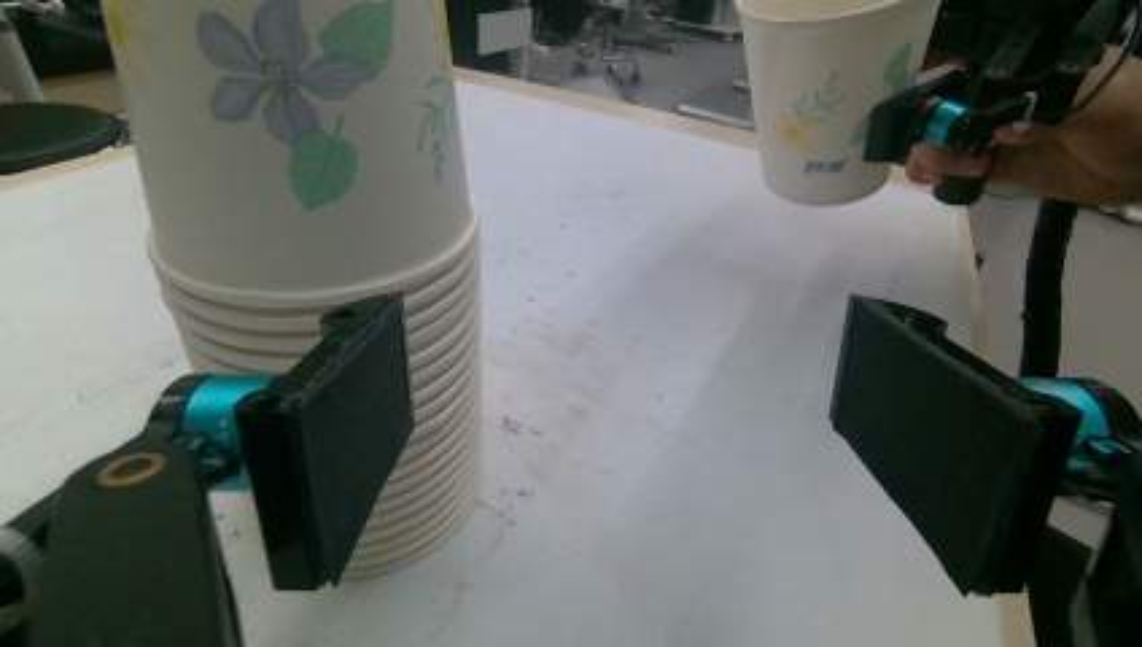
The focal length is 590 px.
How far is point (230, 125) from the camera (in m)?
0.098
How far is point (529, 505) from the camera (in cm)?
18.9
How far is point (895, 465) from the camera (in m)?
0.089
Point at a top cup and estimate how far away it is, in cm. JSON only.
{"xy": [292, 93], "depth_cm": 9.7}
